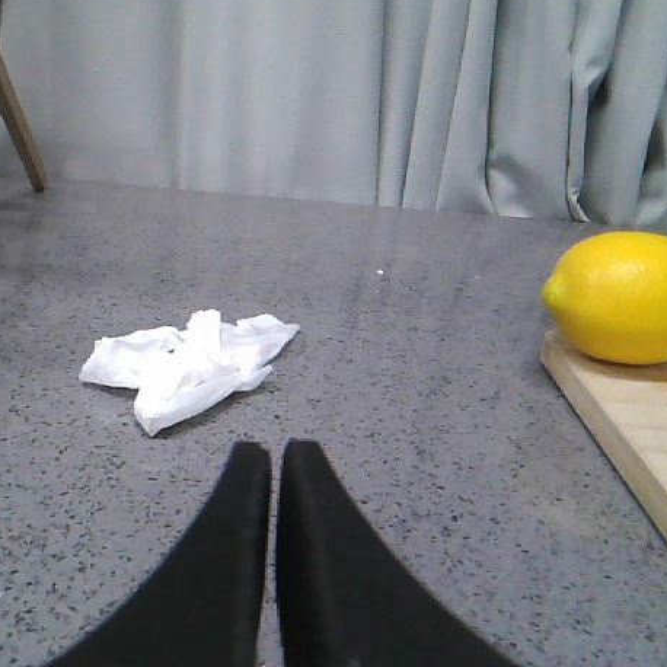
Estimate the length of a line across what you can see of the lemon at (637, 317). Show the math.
Actual size: about 6.3 cm
Edges: (637, 232), (637, 364)
Size in the image = 364 - 232 = 132 px
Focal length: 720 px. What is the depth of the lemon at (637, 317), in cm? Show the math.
Distance = focal length * actual size / size in the image = 720 * 6.3 / 132 = 34.4 cm
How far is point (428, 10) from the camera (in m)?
0.65
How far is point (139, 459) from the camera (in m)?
0.29
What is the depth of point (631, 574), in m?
0.25
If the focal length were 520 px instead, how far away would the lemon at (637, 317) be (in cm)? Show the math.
Distance = focal length * actual size / size in the image = 520 * 6.3 / 132 = 24.8 cm
